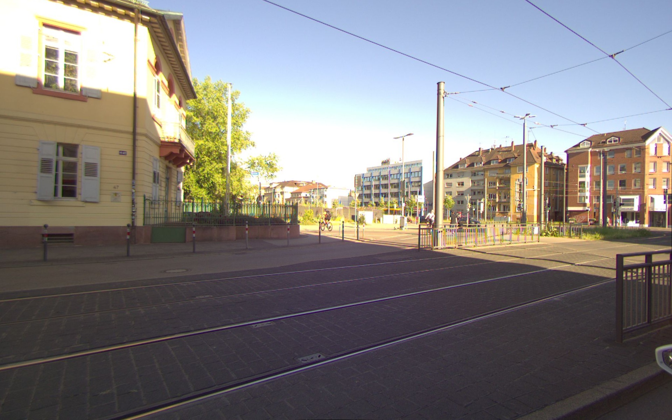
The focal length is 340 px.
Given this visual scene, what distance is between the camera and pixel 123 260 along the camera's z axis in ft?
32.6

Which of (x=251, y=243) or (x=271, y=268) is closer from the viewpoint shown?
(x=271, y=268)

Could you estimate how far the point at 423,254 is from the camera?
36.8 feet

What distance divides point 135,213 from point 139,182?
3.92 feet

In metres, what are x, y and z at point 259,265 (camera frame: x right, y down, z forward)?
(-1.98, 1.28, 8.59)

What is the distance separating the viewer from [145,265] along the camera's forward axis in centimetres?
889

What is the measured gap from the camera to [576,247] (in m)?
14.4

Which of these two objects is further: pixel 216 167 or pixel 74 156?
pixel 216 167

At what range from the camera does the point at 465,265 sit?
29.2ft

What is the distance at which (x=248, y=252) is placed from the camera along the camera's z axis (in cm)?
1158

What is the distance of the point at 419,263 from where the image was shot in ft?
30.6

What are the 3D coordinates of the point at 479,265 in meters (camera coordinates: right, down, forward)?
(3.63, 1.32, 8.89)

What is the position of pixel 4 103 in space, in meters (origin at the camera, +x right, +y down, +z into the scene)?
(-11.34, -3.55, 11.68)

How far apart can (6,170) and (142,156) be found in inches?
164

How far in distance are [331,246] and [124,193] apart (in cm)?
847

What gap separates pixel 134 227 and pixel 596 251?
17.8 m

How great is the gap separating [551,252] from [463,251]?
3103mm

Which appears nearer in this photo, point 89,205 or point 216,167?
point 89,205

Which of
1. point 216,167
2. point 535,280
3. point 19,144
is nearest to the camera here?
point 535,280

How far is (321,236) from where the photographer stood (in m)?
18.2

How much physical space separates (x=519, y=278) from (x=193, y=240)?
40.5 ft

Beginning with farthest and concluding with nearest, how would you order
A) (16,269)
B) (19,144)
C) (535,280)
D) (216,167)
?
1. (216,167)
2. (19,144)
3. (16,269)
4. (535,280)

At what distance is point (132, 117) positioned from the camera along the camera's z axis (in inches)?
540
